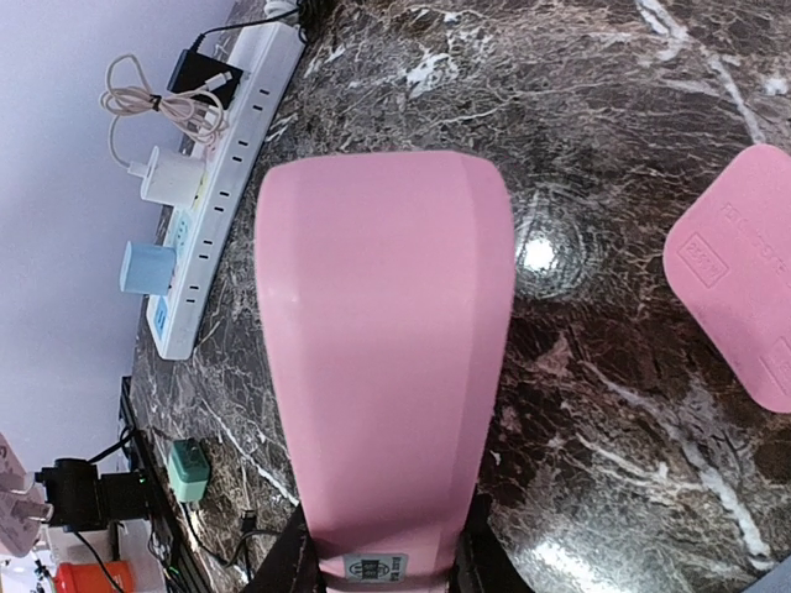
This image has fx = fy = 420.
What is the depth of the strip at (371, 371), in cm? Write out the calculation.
True span ≈ 3.0 cm
Opposite edges: (271, 371), (499, 371)
Span in the image = 499 - 271 = 228 px
Depth = focal length * true span / span in the image = 420 * 3.0 / 228 = 5.5 cm
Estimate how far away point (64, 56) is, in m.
0.359
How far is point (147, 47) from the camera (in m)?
0.417
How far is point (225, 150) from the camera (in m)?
0.288
